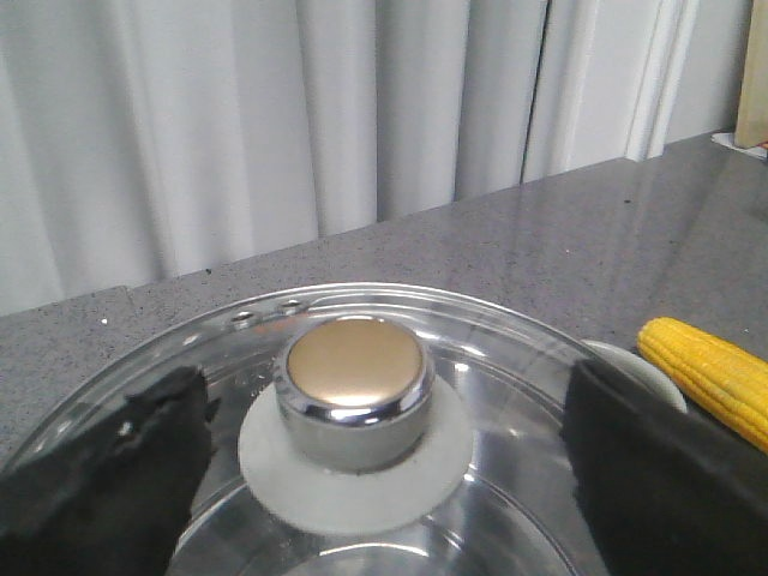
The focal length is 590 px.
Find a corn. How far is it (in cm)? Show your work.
Position in the image: (726, 378)
Edge pixels: (697, 401), (736, 346)
Size in pixels = √((736 − 697)² + (401 − 346)²) = 67 px
Real size ≈ 4.7 cm
Depth = focal length × real size ÷ size in pixels = 590 × 4.7 ÷ 67 = 41.4 cm
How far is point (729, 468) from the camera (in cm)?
7.5
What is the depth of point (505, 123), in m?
0.724
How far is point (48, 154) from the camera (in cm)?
46.4
